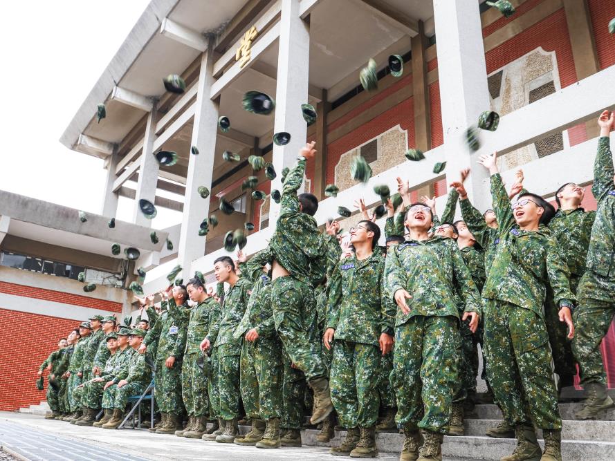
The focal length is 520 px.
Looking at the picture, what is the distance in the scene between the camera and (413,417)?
3.03 meters

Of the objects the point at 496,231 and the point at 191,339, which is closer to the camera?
the point at 496,231

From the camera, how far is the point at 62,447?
312 cm

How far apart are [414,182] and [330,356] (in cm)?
310

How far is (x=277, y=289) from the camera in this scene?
13.7 ft

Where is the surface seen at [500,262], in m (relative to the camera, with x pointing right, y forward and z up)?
(1.20, 3.24, -0.20)

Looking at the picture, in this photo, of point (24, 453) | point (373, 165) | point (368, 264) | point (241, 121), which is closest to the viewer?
point (24, 453)

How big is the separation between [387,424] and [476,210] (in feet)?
6.06

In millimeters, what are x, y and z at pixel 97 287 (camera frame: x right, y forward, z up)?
(-5986, 14936, -1635)

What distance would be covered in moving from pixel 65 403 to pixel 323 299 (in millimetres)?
6877

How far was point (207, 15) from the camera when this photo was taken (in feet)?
40.1

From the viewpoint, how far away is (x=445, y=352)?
2.94 m

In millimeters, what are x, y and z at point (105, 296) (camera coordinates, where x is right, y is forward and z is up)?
(-5801, 15067, -1888)

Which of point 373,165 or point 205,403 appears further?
point 373,165

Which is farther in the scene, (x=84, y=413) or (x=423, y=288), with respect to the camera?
(x=84, y=413)

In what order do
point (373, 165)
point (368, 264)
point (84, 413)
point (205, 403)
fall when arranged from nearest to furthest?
point (368, 264)
point (205, 403)
point (84, 413)
point (373, 165)

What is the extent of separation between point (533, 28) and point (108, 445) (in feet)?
32.1

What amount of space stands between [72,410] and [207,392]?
4.46 metres

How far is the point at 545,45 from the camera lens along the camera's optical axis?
9346mm

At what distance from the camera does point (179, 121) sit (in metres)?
13.3

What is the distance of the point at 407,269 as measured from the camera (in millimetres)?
3366

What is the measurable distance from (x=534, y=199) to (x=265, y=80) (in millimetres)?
10865

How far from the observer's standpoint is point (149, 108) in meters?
15.0
